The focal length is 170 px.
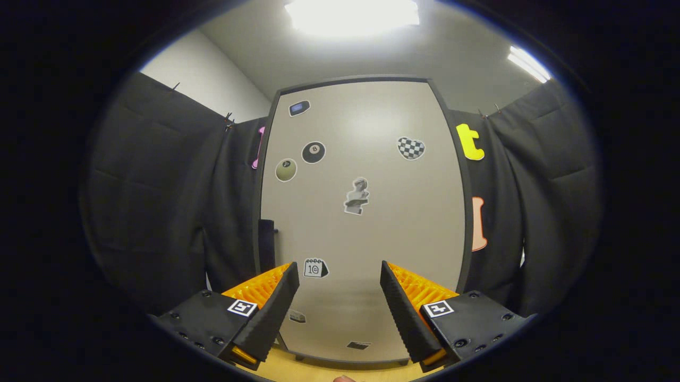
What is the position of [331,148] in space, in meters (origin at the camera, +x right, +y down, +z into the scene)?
(-0.016, -0.095, 0.291)

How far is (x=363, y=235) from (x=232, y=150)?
47.09 inches

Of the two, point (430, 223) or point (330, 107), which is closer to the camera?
point (430, 223)

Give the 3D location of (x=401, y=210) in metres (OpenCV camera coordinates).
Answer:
(0.091, 0.027, 0.244)

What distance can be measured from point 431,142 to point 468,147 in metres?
0.73

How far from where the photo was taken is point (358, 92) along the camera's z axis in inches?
11.83

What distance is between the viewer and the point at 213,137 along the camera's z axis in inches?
40.33

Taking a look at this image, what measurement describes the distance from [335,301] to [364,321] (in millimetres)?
73

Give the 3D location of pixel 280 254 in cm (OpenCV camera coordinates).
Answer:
(-11.0, 12.4, 27.8)

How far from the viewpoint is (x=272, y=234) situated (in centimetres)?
25.3

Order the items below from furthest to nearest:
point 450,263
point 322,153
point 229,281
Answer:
point 229,281 > point 322,153 > point 450,263

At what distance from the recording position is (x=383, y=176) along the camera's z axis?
26.0 centimetres

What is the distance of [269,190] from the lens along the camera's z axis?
306 millimetres

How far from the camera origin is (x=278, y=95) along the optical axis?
1.180ft

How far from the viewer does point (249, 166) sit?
97.0 cm

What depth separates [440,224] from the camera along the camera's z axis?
0.23 m

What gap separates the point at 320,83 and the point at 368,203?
0.35m

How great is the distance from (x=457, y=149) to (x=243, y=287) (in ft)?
1.12

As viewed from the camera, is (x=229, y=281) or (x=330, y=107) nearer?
(x=330, y=107)

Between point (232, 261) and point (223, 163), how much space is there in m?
0.75

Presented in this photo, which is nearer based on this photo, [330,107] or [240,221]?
[330,107]

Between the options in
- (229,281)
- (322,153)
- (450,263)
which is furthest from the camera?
(229,281)

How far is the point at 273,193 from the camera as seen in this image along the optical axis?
0.994ft
